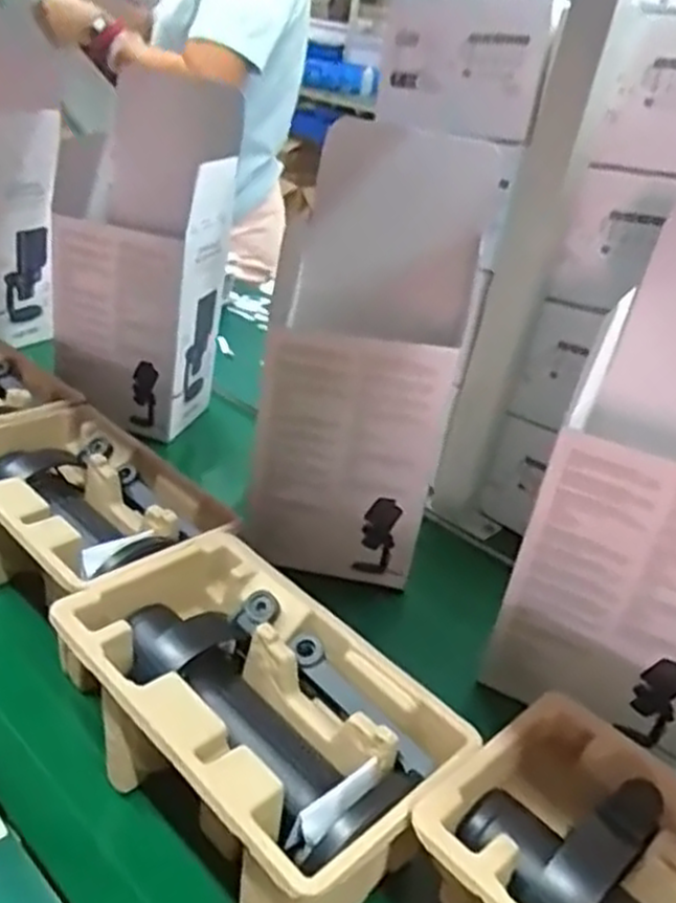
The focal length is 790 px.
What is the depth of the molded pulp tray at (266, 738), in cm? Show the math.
Opposite edges: (76, 592), (407, 860)
Physical size ≈ 26.0 cm
Apparent size = √((407 - 76)² + (860 - 592)²) = 426 px
Depth = focal length × physical size / apparent size = 790 × 26.0 / 426 = 48.2 cm
